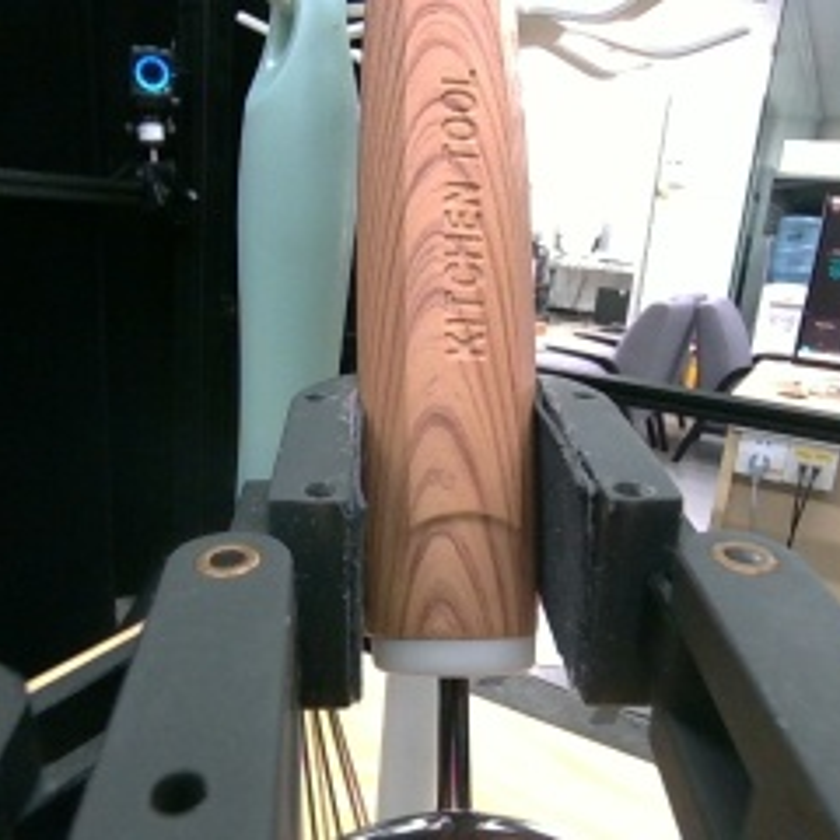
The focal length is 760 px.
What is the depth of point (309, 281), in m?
0.158
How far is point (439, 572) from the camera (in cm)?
9.2
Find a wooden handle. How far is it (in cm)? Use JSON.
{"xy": [446, 306], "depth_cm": 9.6}
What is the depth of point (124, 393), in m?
1.421
